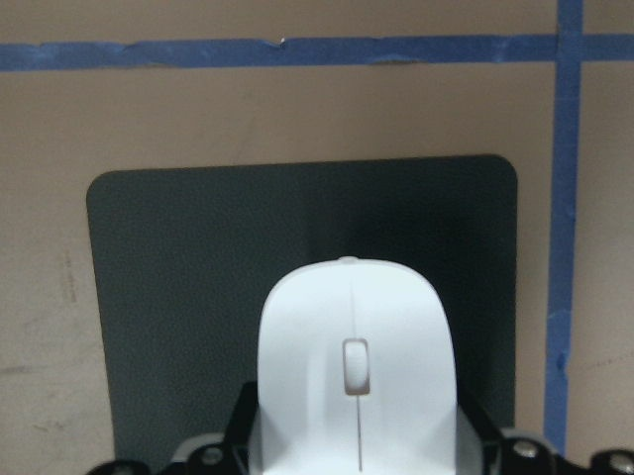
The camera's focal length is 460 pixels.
(1) Given 3 inches, is the spot at (113, 263) nearer the camera than that? Answer yes or no.
Solution: no
(2) What is the distance between the camera and the spot at (490, 19)?
Solution: around 6.7 inches
(3) Which has the larger distance to the camera, the spot at (115, 387) or the spot at (269, 395)?
Solution: the spot at (115, 387)
(4) From where this photo was taken, how far away is the spot at (459, 117)?
Solution: around 6.9 inches
(5) Tell me the distance from the camera to the spot at (449, 405).
Solution: around 5.4 inches
